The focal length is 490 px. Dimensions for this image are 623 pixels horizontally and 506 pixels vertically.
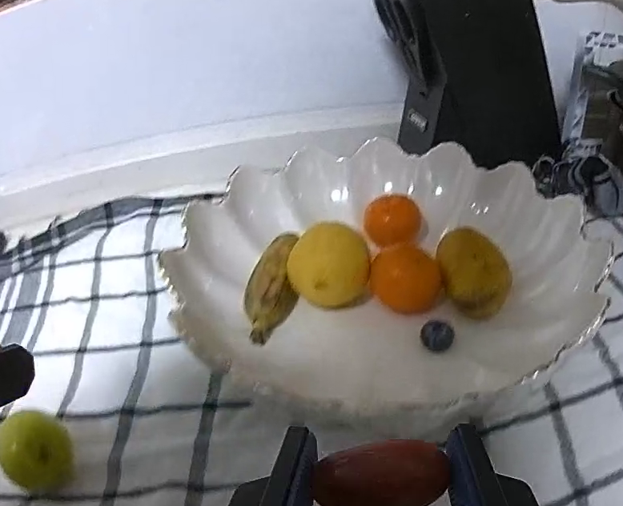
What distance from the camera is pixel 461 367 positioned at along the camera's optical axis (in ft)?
0.92

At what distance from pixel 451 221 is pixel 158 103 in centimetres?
33.4

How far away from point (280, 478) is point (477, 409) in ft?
0.48

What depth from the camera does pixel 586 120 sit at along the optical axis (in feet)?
1.65

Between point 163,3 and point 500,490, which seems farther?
point 163,3

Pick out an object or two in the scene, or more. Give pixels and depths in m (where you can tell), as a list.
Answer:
- black knife block [478, 60]: 0.399 m
- lemon [330, 266]: 0.313 m
- oblong dark red fruit [382, 478]: 0.103 m
- green apple [35, 450]: 0.224 m
- white scalloped bowl [246, 352]

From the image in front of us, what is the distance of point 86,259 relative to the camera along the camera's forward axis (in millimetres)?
443

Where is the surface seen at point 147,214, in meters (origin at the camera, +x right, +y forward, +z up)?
(-0.165, 0.479, 0.040)

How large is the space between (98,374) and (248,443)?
0.13 metres

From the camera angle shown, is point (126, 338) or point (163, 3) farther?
point (163, 3)

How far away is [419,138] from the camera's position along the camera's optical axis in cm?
46.8

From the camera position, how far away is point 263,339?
1.017ft

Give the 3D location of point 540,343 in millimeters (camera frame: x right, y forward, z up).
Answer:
(136, 269, -53)

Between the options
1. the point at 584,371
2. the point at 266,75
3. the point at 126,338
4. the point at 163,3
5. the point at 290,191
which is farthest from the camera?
the point at 266,75

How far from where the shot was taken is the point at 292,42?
49.1cm

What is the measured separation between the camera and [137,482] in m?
0.24

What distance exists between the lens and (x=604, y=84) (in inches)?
18.22

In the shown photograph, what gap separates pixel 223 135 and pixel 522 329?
0.38m
